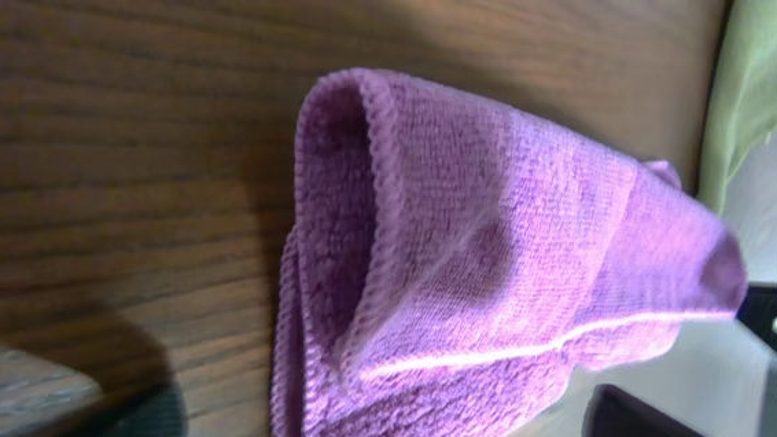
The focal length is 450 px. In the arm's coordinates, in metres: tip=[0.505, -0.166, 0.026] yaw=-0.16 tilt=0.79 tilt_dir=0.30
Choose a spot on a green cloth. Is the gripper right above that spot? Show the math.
Green cloth: at (766, 68)
Where the gripper would land: (325, 378)
Error right in the image ~ 0.384 m
Error up in the image ~ 0.138 m
Image right, in the arm's axes = (cos(yaw), sin(yaw)) = (cos(-0.16), sin(-0.16)) = (0.987, -0.159)
Image up, in the arm's axes = (-sin(yaw), cos(yaw)) = (0.159, 0.987)
Move = error right * image right + error up * image up = 0.384 * (0.987, -0.159) + 0.138 * (0.159, 0.987) = (0.401, 0.075) m
Goal = tip + move = (0.505, -0.166) + (0.401, 0.075) = (0.906, -0.091) m
Distance to move = sqrt(0.401**2 + 0.075**2) = 0.408 m
Lined up (within 0.02 m)? 0.408 >= 0.02, so no
